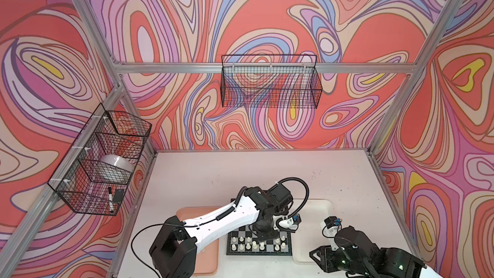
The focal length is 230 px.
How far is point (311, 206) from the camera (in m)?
1.011
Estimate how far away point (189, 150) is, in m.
1.267
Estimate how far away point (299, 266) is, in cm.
85.6
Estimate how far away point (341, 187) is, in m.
1.098
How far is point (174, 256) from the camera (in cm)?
45.3
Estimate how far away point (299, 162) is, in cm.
122.5
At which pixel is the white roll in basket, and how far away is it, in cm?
(114, 168), 71.1 cm
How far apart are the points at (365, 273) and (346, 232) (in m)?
0.105
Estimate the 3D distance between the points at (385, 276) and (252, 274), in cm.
47.6
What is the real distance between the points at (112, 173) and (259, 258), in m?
0.587
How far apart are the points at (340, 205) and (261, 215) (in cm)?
58.1
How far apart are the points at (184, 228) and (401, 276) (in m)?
0.463
